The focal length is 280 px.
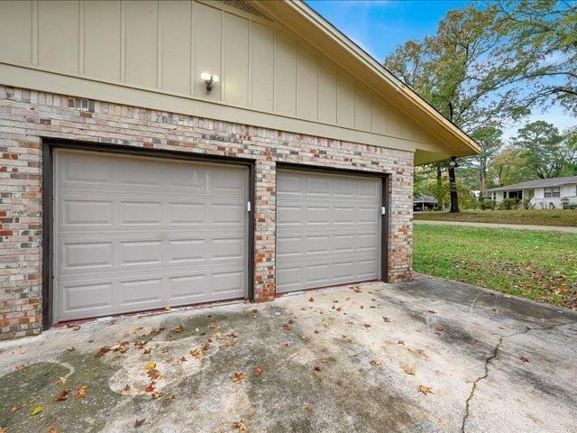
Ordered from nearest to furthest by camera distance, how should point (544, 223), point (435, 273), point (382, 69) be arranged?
point (382, 69)
point (435, 273)
point (544, 223)

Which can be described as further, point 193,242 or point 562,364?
point 193,242

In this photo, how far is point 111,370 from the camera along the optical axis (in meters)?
2.61

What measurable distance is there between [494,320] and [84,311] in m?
5.58

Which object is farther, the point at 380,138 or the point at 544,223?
the point at 544,223

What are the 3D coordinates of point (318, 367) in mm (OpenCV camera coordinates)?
(292, 1458, 2719)

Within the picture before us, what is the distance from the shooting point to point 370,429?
1.98 m

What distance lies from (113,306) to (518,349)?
16.5 ft

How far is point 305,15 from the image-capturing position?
4.21m

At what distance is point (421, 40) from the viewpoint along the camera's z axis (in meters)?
19.0

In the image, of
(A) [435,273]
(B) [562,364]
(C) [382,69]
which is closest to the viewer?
(B) [562,364]

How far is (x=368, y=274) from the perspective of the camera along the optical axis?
5.77m

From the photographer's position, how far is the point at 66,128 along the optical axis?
11.0ft

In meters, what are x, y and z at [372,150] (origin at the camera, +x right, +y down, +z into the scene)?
(1.63, -1.29, 5.46)

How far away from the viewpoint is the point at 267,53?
442 centimetres

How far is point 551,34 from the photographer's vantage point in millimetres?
9180

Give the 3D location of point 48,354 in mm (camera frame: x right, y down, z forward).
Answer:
(-2466, 1411, 2891)

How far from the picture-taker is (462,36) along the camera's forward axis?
17.1 metres

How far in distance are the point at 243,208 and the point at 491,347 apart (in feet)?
12.1

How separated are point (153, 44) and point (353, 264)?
15.9 ft

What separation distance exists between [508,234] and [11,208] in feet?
54.9

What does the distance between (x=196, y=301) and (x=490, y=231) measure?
1517 centimetres
